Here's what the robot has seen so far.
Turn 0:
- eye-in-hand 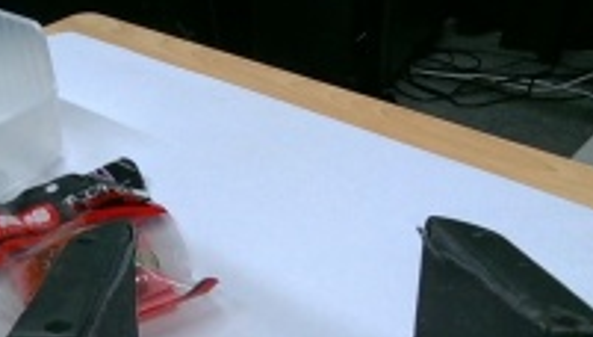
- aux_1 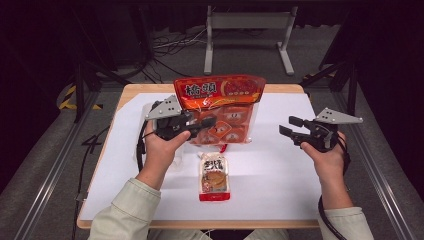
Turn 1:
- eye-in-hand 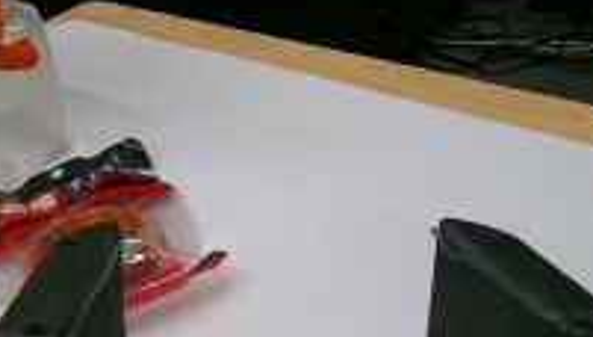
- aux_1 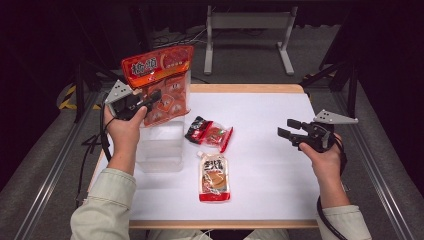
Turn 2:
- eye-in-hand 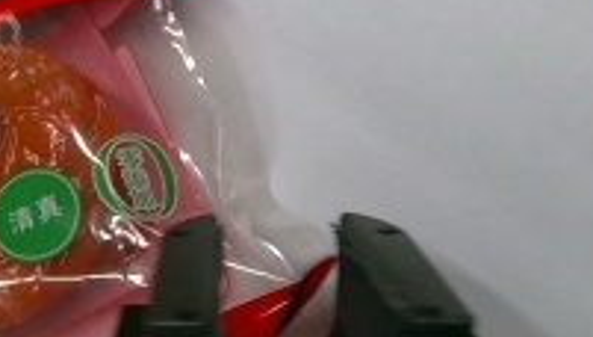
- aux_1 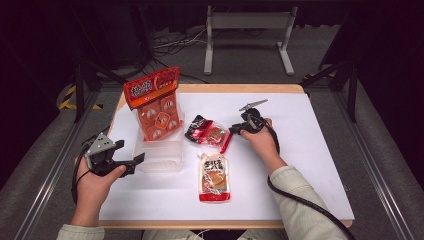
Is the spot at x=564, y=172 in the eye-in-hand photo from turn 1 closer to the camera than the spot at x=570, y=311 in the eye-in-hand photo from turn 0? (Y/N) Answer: N
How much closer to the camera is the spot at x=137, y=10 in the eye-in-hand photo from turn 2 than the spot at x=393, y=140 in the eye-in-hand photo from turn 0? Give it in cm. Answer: 33.6 centimeters
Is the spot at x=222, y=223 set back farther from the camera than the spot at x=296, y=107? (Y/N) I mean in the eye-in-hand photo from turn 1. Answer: N
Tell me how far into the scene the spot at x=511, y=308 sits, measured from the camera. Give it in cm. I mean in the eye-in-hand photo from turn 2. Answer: 11.2 centimeters
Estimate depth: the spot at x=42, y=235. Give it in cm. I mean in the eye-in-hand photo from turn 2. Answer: 10.6 centimeters
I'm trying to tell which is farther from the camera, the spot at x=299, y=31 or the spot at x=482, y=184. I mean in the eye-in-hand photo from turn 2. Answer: the spot at x=299, y=31
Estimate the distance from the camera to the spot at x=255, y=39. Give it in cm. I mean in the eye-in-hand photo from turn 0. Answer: 180.8 centimeters
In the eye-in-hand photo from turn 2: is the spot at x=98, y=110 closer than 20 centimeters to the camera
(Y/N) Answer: Y
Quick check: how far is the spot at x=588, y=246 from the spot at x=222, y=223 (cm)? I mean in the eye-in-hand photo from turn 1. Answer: 18.1 centimeters
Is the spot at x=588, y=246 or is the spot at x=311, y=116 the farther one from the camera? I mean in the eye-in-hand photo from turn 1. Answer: the spot at x=311, y=116
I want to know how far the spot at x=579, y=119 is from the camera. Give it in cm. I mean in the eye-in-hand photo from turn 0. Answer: 183.1 centimeters
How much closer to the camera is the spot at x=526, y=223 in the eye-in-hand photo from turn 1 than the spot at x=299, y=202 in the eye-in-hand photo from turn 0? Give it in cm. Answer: 6.9 centimeters
